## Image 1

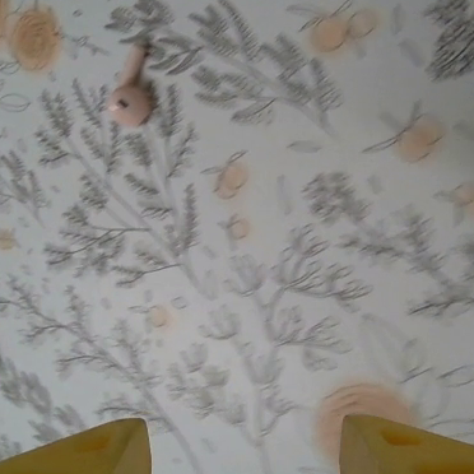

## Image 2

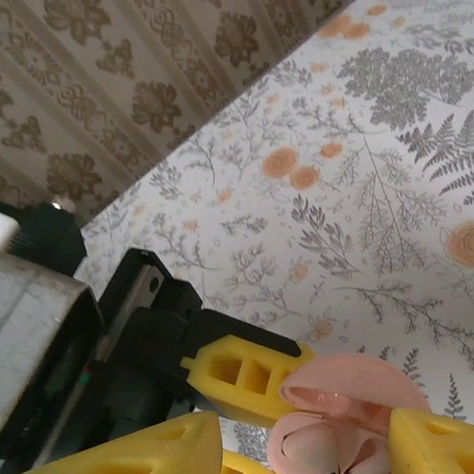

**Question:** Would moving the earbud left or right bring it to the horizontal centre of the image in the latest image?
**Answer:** Left.

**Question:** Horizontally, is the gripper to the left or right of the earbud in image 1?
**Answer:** Right.

